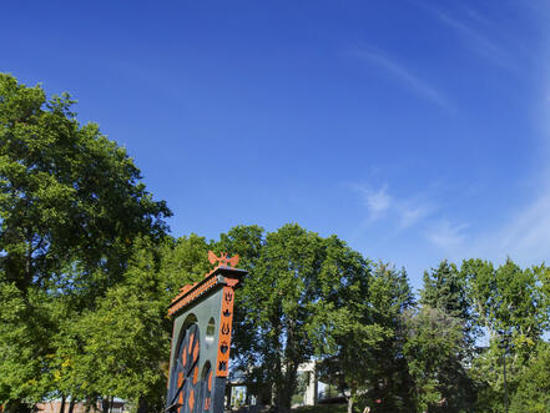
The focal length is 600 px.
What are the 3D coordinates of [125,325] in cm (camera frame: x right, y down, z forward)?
(-614, 520, 2860)

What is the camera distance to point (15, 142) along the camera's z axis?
31.8 meters

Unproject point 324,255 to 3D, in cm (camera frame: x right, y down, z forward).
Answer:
(429, 376, 4676)

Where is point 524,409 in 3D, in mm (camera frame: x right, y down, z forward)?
(22124, 17975, 49877)

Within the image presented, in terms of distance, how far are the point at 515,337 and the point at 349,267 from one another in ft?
68.2

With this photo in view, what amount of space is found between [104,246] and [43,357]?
8.93m

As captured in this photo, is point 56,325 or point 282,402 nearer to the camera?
point 56,325

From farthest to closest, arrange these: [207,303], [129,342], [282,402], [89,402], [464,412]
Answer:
[464,412] → [282,402] → [89,402] → [129,342] → [207,303]

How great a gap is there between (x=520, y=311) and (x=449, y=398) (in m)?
12.3

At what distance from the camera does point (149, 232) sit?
4143 cm

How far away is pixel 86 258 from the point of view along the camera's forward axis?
3559 centimetres

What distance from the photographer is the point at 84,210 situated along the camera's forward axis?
31658 mm

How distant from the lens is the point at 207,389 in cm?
1922

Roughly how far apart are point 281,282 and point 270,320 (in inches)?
129

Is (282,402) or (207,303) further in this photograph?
(282,402)

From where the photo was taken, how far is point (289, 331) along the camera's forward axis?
45.0 m

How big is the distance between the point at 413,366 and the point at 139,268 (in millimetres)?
25607

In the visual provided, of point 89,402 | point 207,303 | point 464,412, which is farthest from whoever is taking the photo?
point 464,412

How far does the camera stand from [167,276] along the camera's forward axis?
114 feet

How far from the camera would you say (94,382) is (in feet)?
92.5

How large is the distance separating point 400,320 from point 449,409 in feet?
38.4

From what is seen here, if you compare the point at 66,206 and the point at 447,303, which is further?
the point at 447,303

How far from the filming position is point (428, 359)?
163ft
